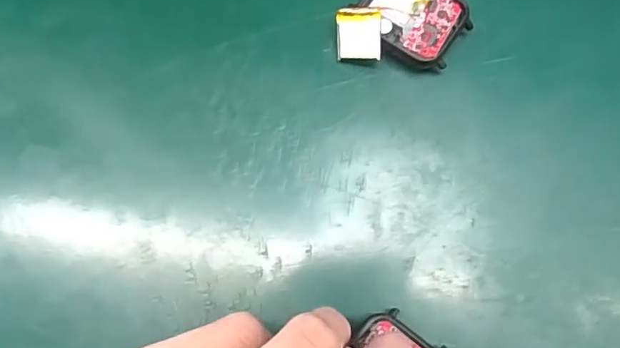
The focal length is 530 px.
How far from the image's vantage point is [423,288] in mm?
215

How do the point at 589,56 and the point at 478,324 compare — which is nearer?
the point at 478,324

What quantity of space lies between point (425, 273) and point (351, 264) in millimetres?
30

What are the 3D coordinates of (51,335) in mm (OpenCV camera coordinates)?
(-101, 63, 210)

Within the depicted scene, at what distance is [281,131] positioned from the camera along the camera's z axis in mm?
227

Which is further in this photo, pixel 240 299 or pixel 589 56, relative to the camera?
pixel 589 56

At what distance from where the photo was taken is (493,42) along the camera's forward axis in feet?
0.779

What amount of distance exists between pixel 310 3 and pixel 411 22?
4.7cm

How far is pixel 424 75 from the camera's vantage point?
233 mm

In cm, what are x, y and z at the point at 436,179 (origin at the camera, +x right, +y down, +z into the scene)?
(5.3, 0.2, 22.3)

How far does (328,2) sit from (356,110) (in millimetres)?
53

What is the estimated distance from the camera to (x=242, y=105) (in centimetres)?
22.8

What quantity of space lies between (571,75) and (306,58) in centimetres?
11.9

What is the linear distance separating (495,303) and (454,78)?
3.80 inches

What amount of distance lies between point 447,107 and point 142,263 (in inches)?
5.64

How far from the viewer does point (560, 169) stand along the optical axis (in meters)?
0.225

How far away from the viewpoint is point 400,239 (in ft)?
0.712

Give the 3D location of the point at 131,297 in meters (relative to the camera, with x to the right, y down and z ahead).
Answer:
(-0.071, 0.049, 0.213)

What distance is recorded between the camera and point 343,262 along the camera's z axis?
0.711ft

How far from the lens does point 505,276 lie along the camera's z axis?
0.706ft
